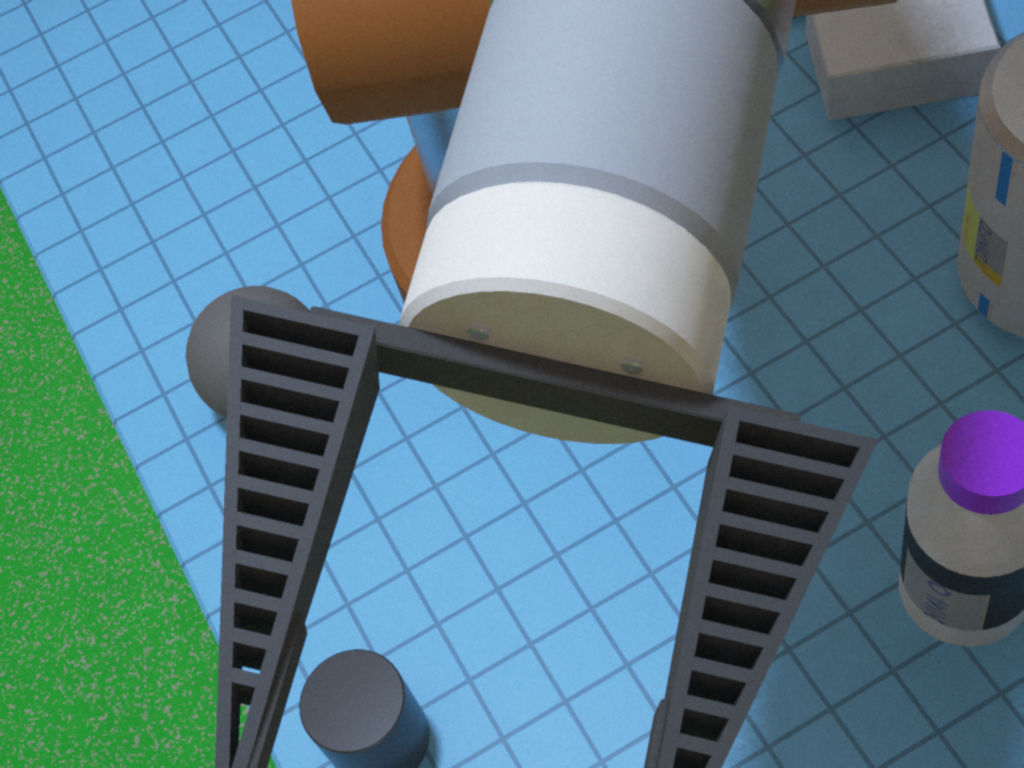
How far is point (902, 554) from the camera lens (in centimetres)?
55.6

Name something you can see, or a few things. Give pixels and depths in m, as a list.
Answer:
- bottle (967, 533): 0.501 m
- block (900, 54): 0.670 m

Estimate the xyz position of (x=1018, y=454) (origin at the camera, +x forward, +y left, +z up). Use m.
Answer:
(0.489, -0.156, -0.022)

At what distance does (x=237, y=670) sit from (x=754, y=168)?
16.2 centimetres

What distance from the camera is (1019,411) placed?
2.000ft

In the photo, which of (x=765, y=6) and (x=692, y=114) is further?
(x=765, y=6)

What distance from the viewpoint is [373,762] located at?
550 mm

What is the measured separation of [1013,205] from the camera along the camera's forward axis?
0.561 m

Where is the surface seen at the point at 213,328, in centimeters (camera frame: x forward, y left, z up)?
(62.4, 11.7, 2.2)

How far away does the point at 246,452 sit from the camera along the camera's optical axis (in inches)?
13.03

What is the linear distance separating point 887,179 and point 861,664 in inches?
8.57

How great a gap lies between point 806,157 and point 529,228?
38.2 centimetres

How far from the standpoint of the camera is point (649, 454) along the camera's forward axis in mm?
626

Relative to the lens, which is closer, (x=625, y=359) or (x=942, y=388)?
(x=625, y=359)

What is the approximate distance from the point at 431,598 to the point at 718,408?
0.938 ft

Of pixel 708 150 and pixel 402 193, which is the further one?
pixel 402 193

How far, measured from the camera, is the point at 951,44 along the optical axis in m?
0.668

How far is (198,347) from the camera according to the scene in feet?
2.055
